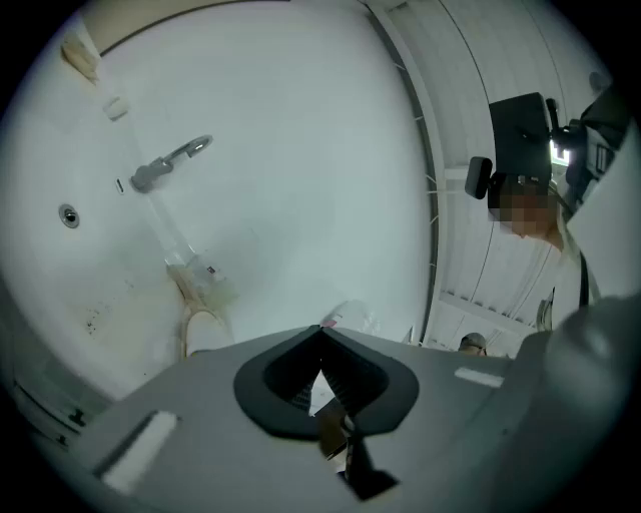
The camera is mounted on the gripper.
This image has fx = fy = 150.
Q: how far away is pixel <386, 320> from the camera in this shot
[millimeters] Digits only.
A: 1340
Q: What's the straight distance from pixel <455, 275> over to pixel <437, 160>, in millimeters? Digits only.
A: 1580
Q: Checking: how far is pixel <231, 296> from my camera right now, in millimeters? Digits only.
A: 456
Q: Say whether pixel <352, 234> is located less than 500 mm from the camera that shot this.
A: nope
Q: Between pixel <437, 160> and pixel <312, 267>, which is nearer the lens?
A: pixel <312, 267>
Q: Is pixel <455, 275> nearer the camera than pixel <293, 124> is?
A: nope
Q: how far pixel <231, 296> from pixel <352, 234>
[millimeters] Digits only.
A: 652
